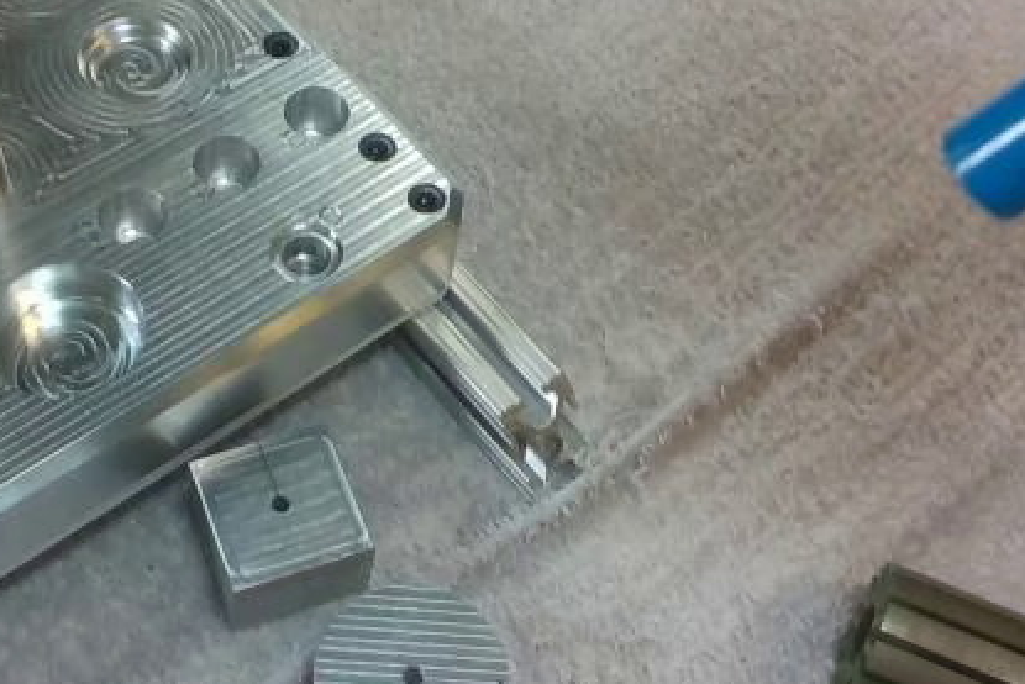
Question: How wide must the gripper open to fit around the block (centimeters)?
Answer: approx. 4.2 cm

